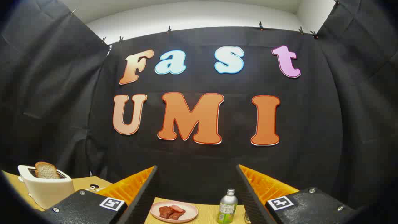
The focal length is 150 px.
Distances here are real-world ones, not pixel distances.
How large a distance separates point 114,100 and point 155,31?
0.970 meters

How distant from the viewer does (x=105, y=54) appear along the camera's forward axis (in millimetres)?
1302

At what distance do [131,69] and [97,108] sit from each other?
19.50 inches

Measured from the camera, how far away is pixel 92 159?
3.142 feet

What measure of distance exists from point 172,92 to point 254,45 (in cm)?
71.1

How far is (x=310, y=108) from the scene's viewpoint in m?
0.706

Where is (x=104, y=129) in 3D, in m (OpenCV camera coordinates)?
(-0.762, 0.167, 1.023)

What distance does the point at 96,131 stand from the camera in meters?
1.033

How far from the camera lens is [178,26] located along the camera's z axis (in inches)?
51.10

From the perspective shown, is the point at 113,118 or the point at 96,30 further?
the point at 96,30

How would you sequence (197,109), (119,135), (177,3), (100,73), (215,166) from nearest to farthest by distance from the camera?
(215,166) < (197,109) < (119,135) < (100,73) < (177,3)

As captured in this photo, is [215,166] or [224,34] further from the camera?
[224,34]

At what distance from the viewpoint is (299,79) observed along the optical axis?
0.778m

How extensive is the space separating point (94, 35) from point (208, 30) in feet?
4.039

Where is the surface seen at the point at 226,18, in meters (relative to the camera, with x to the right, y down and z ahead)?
(0.361, -1.402, 1.553)

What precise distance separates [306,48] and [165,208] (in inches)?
57.90

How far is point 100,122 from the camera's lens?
105.0 centimetres

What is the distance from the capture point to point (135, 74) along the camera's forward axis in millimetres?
1084

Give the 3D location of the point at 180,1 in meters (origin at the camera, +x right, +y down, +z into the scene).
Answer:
(-0.318, -2.104, 1.804)

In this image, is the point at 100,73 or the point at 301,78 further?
the point at 100,73

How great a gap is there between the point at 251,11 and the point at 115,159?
2.590 meters

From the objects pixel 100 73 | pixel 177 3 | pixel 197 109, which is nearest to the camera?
pixel 197 109

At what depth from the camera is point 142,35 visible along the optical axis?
139.8cm
